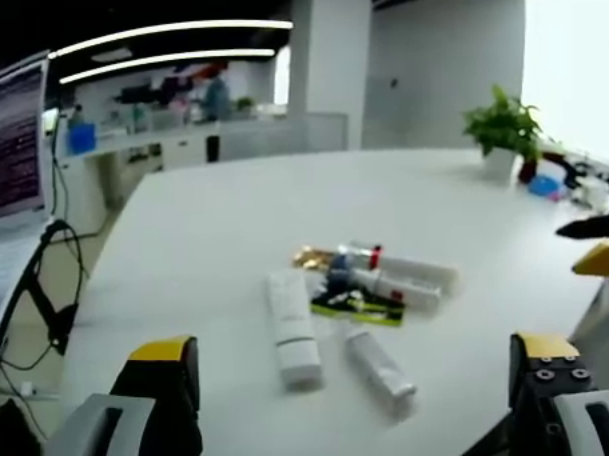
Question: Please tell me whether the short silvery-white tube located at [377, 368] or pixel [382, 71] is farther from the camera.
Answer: pixel [382, 71]

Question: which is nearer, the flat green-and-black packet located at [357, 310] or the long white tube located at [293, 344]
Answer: long white tube

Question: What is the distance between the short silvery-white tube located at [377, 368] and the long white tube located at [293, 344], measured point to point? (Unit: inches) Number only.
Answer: 3.3

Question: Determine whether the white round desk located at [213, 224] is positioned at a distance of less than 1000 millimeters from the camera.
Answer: Yep.

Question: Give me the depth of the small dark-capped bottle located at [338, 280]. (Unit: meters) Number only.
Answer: 0.390

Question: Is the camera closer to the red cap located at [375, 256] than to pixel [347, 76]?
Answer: Yep.

